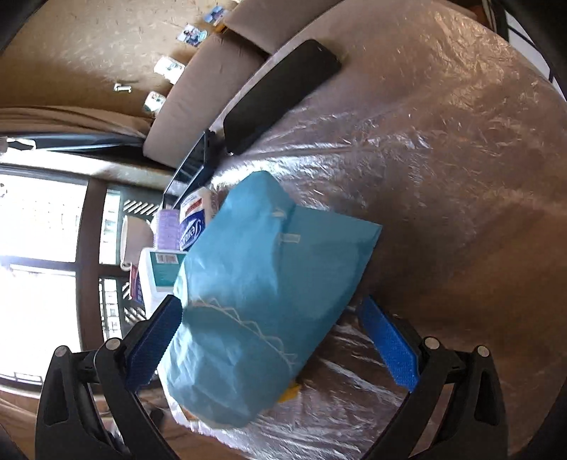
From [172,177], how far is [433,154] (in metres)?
1.56

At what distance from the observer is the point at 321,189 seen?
0.13 metres

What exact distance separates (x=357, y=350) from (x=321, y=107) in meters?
0.16

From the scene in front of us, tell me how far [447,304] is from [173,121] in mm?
1369

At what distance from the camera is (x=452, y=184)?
75 millimetres

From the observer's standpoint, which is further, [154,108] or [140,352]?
[154,108]

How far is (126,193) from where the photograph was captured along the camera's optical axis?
1266 millimetres

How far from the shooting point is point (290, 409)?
0.12 metres

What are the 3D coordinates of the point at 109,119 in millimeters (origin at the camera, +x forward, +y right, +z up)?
(900, -1006, 733)

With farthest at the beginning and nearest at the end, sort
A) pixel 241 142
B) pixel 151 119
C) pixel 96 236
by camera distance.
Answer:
pixel 151 119
pixel 96 236
pixel 241 142

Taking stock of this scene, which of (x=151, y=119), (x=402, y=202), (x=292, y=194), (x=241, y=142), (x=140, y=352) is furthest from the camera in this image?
(x=151, y=119)

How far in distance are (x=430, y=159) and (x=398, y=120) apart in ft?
0.10

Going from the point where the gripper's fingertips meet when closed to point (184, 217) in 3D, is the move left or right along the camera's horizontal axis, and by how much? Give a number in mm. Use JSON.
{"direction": "left", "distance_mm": 92}

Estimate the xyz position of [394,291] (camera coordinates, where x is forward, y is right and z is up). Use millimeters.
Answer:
(93, 59, -26)

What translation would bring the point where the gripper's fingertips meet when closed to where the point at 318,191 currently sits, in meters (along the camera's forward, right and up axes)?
(0.001, 0.027, 0.065)

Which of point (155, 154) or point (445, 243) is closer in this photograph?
point (445, 243)

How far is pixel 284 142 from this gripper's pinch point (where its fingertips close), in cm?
11.2

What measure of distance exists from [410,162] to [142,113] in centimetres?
160.6

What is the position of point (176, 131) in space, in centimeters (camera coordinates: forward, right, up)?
(110.2, -58.4, 64.7)

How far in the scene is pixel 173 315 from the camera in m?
0.09

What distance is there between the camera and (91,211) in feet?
3.25

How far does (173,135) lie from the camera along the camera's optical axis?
1122mm

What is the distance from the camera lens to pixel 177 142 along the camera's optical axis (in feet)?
3.86

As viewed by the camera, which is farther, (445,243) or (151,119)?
(151,119)

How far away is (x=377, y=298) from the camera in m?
0.10

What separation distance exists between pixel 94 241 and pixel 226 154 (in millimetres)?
1238

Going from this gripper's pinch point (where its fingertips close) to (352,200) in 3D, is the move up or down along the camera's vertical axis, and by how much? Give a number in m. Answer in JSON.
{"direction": "up", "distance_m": 0.058}
